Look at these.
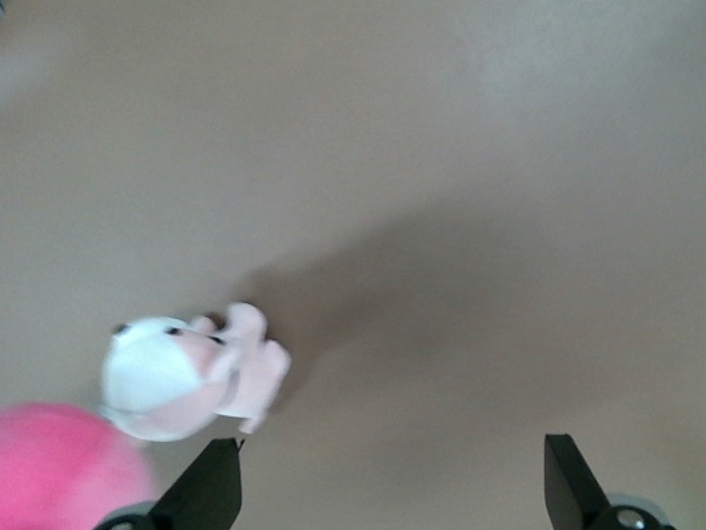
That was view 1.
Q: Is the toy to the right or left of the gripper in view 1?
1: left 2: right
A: 1
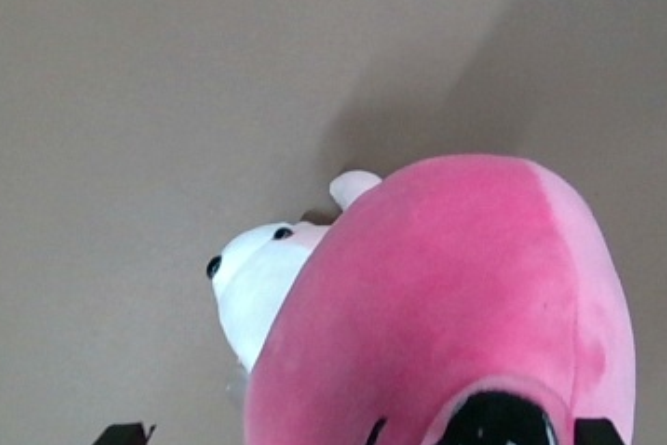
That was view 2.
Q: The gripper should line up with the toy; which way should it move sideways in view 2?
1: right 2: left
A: 1
